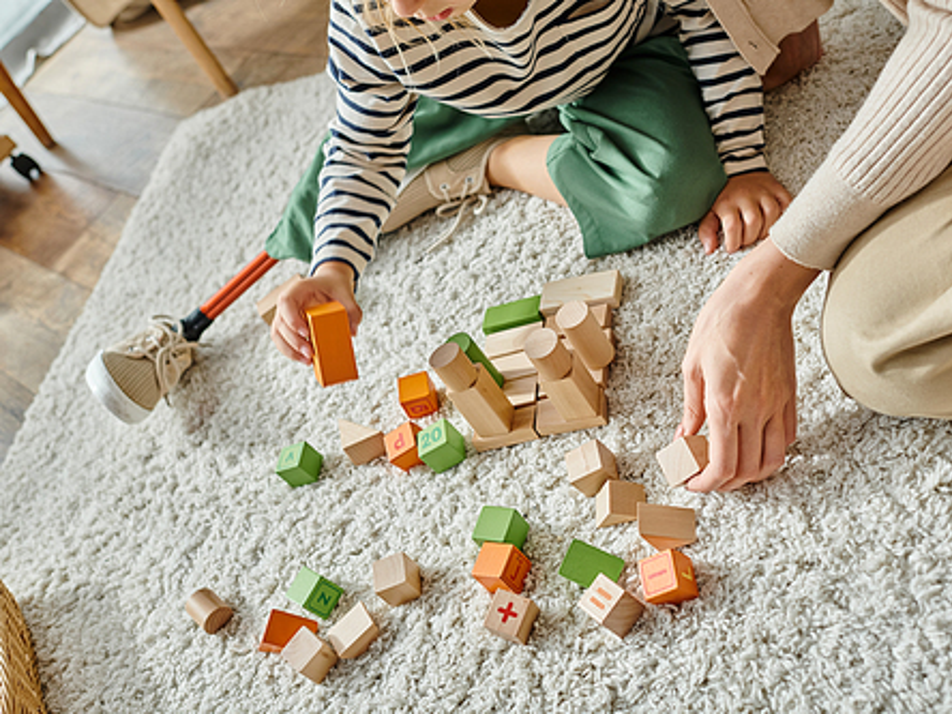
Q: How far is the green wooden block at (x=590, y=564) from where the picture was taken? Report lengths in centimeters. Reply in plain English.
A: The range from the camera to the green wooden block at (x=590, y=564) is 73.4 centimeters.
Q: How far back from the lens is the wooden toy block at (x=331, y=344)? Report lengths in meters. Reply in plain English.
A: Relative to the camera, the wooden toy block at (x=331, y=344) sits at a depth of 0.813 meters.
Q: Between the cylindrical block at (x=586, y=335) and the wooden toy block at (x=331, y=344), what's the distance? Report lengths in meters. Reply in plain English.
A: The vector from the cylindrical block at (x=586, y=335) to the wooden toy block at (x=331, y=344) has a length of 0.186 meters.
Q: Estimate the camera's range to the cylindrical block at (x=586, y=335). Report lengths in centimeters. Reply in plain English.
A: The depth of the cylindrical block at (x=586, y=335) is 80.0 centimeters.
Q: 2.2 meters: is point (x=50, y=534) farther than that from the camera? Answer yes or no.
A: no
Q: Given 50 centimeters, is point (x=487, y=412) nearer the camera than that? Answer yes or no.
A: no
